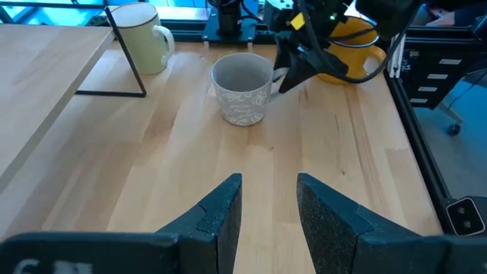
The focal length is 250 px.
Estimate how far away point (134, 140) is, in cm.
44.7
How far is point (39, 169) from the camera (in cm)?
41.4
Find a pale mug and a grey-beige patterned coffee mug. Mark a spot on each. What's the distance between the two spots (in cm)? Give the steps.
Pale mug: at (146, 35), depth ≈ 47.6 cm
Grey-beige patterned coffee mug: at (244, 74), depth ≈ 46.5 cm
Offset in the image plane ≈ 20.7 cm
Depth offset = 47.6 − 46.5 = 1.1 cm
Total distance = √(offset in the image plane² + depth offset²) = √(20.7² + 1.1²) = 20.7 cm
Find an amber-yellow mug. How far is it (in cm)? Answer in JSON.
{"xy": [354, 49], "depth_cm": 45.5}
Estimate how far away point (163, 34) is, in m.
0.484
